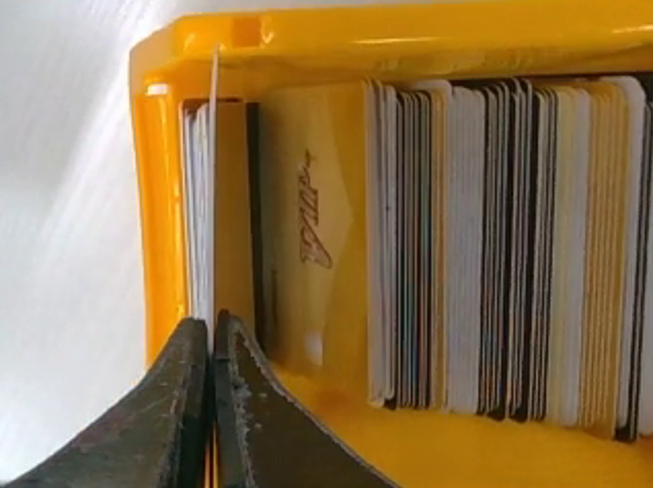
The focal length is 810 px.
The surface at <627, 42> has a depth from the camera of seven inches.
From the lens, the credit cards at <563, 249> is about eight inches away.
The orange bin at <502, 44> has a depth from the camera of seven inches.
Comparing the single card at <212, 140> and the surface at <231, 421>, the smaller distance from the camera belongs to the surface at <231, 421>.
